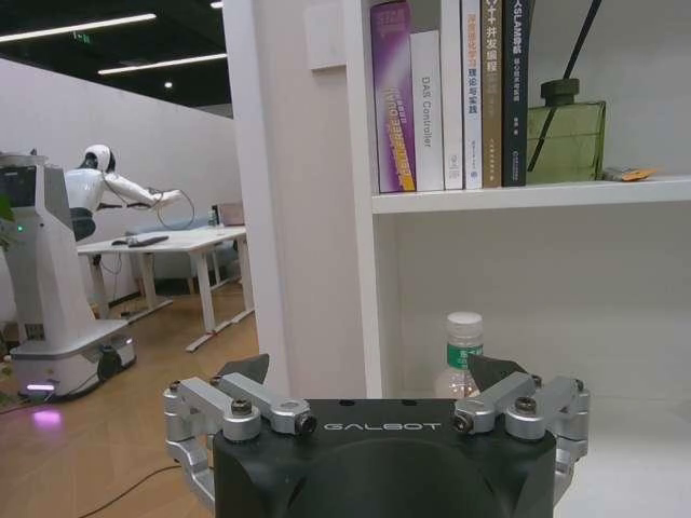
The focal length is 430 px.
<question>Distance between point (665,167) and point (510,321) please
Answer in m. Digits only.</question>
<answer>0.304</answer>
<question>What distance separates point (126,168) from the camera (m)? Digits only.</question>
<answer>4.206</answer>
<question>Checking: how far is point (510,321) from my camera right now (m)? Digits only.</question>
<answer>0.675</answer>
